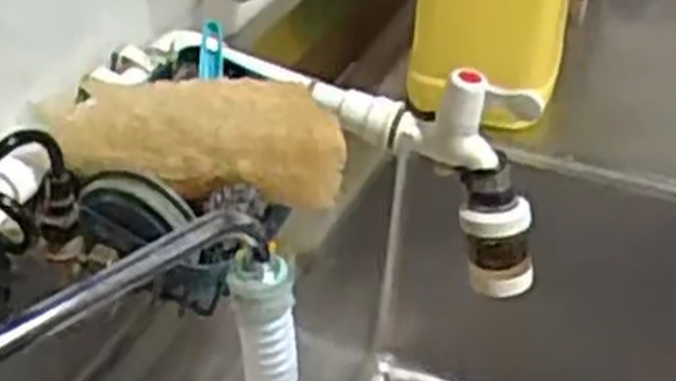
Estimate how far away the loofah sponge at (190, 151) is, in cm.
62.9
